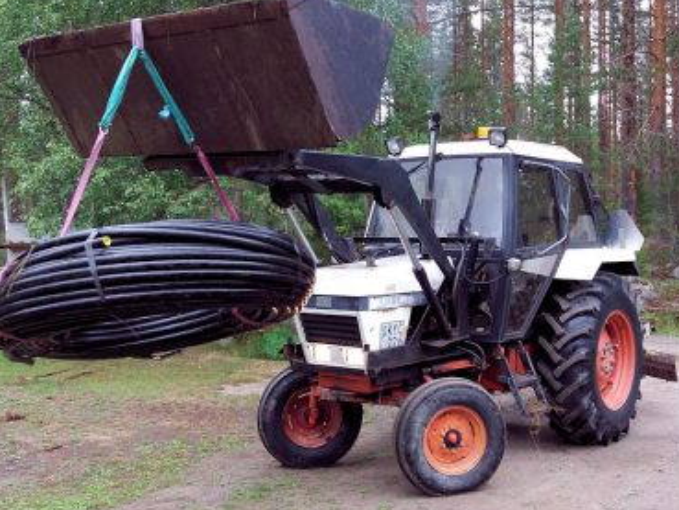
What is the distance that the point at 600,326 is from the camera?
7.05 meters

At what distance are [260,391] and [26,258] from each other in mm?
6606

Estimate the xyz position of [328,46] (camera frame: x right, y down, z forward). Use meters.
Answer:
(-0.05, -0.92, 4.30)

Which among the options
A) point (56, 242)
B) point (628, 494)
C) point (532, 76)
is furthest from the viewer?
point (532, 76)

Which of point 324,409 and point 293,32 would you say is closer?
point 293,32

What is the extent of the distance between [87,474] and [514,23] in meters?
22.3

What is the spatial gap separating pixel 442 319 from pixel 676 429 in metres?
2.74

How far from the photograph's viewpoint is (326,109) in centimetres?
431

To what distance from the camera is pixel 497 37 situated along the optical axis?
2640 cm

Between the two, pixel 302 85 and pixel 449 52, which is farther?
pixel 449 52

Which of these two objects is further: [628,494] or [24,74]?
[24,74]

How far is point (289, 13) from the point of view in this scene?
13.5 ft

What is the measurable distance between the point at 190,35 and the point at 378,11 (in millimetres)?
7919

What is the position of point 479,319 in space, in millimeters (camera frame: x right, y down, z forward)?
(953, 438, 6590)

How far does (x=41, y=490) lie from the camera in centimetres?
642

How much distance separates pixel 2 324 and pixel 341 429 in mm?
3403

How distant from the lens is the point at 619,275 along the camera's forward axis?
792cm

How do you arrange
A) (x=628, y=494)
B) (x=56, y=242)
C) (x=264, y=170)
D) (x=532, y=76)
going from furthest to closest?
1. (x=532, y=76)
2. (x=628, y=494)
3. (x=264, y=170)
4. (x=56, y=242)

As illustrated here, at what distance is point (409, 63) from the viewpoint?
43.1 ft

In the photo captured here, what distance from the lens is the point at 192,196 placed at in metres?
11.2

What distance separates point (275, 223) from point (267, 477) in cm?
593

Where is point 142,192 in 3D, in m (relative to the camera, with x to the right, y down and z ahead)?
(-2.25, -0.72, 11.13)

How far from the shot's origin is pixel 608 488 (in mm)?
5887
